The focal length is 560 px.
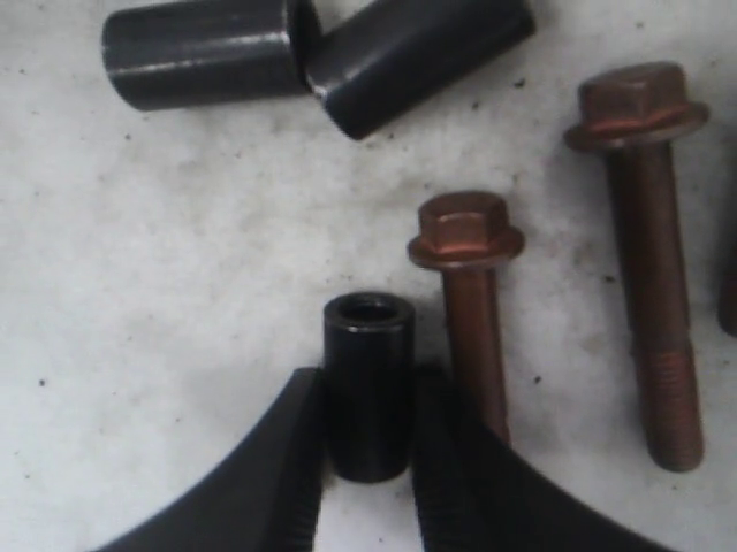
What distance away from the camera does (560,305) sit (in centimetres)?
10.8

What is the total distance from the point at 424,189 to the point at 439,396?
0.125 ft

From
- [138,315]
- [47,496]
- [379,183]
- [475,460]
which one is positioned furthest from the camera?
[47,496]

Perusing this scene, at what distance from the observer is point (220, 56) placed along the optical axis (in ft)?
0.299

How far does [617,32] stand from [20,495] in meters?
0.181

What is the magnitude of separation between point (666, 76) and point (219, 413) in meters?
0.112

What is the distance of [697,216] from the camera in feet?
0.322

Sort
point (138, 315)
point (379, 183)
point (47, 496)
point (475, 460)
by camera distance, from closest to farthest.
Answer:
1. point (475, 460)
2. point (379, 183)
3. point (138, 315)
4. point (47, 496)

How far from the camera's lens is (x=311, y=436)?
0.096 meters

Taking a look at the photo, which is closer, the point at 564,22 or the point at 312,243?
the point at 564,22

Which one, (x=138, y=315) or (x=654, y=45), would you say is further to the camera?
(x=138, y=315)

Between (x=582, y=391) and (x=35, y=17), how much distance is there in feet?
0.429

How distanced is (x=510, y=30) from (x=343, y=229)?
0.048m

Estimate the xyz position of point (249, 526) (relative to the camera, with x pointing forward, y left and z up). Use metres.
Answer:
(0.064, 0.013, -0.031)

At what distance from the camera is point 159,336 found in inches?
5.10

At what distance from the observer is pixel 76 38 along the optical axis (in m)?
0.112

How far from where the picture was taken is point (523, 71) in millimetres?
97

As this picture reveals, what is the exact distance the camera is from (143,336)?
0.130 metres

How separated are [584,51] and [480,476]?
2.71 inches

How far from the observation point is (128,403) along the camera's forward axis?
5.40 inches

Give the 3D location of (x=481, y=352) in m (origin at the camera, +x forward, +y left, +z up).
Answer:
(0.103, -0.021, -0.019)

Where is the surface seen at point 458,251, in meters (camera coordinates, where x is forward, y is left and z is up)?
(0.093, -0.015, 0.000)

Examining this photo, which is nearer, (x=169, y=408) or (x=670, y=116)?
(x=670, y=116)
